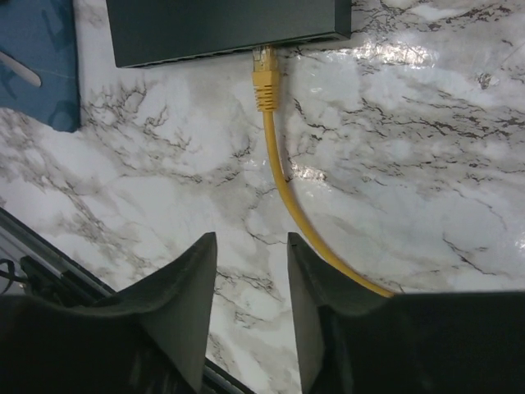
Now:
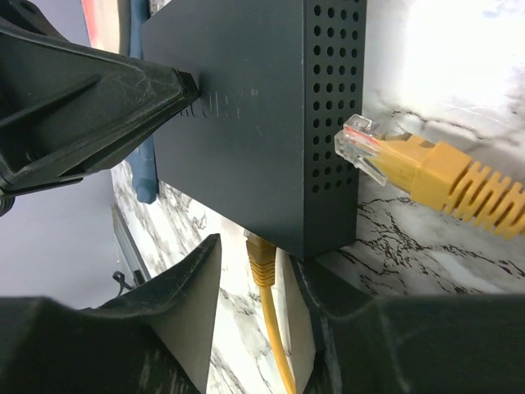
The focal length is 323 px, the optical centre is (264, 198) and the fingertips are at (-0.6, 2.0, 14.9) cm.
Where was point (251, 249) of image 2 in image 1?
[258, 76]
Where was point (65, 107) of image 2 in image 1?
out of view
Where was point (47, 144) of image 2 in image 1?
out of view
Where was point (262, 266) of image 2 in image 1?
[272, 86]
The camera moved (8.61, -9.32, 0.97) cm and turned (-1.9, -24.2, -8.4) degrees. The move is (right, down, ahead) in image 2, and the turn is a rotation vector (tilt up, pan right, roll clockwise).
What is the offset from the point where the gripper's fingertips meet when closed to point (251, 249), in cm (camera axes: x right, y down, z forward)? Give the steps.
Match in image 1: (258, 76)
Lens distortion: small
Corrected for the turn = (258, 76) rotated by (1.9, 24.2, 8.4) degrees = (424, 62)
Shift in y = 62 − 249 = -187 px
Pixels from centre = 62 − 198 = -136 px
Depth = (focal length × move down − pixels from centre × move ahead) / shift = (323 × (-9.32) − (-136) × 0.97) / (-187) = (-3010.36 − (-131.92)) / (-187) = -2878.44 / (-187) = 15.4 cm
Right of the camera = (x − centre x) × depth / focal length = (251 − 264) × 15.4 / 323 = -0.6 cm
Down from the camera = (y − centre y) × depth / focal length = (249 − 198) × 15.4 / 323 = 2.4 cm
Offset = (right, down, depth) − fingertips = (-0.6, 2.4, 15.4) − (-0.6, 2.0, 14.9) = (0.0, 0.4, 0.5) cm
Between the fingers? yes
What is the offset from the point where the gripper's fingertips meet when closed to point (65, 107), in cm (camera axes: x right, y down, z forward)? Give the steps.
Match in image 1: out of view, so can't triangulate
Depth ≈ 13.7 cm
Right of the camera ≈ -8.6 cm
Down from the camera ≈ -3.9 cm
Offset = (right, down, depth) − fingertips = (-8.6, -3.9, 13.7) − (-0.6, 2.0, 14.9) = (-8.0, -5.9, -1.2) cm
Between the fingers? no
